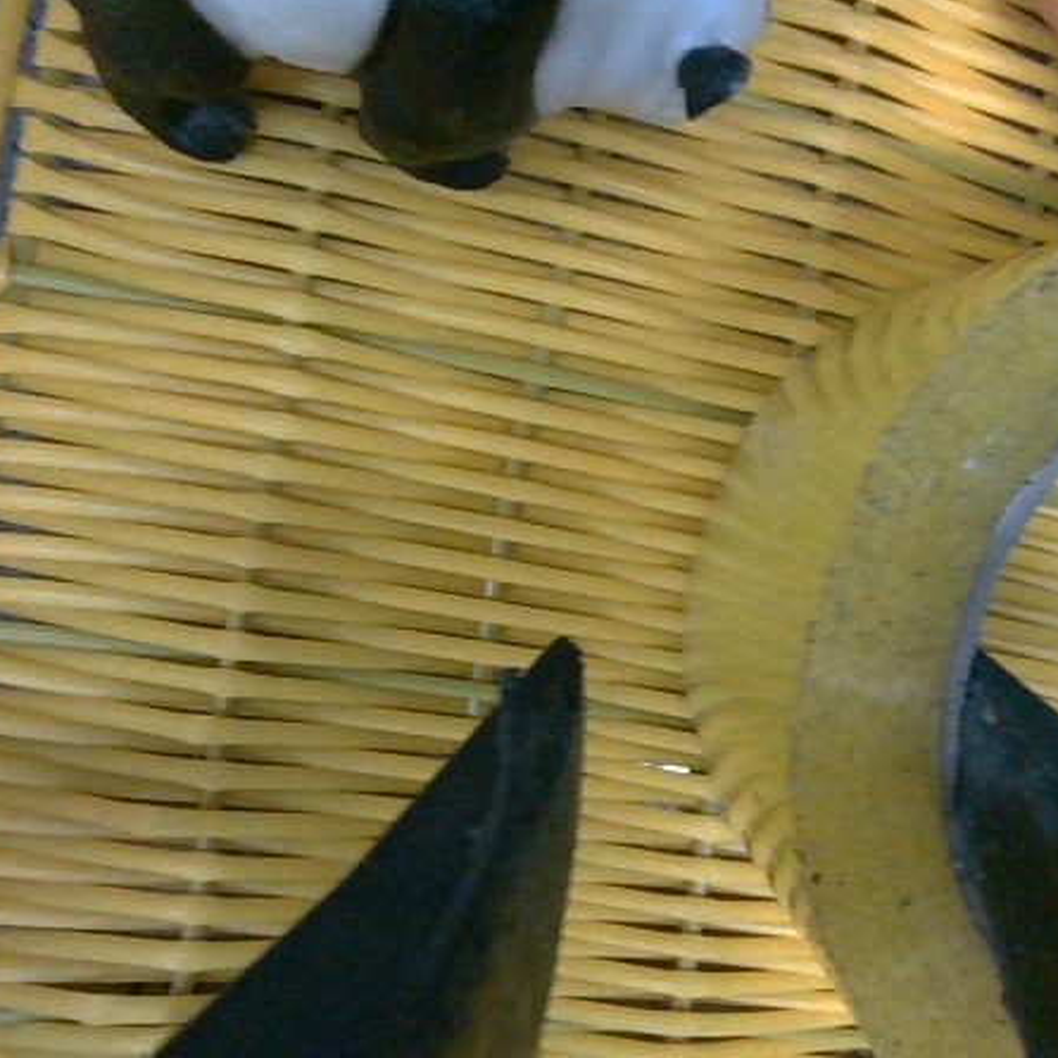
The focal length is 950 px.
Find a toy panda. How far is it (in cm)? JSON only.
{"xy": [476, 24], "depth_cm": 8.9}
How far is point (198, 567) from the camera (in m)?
0.12
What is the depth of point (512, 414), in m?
0.13
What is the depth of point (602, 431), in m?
0.13
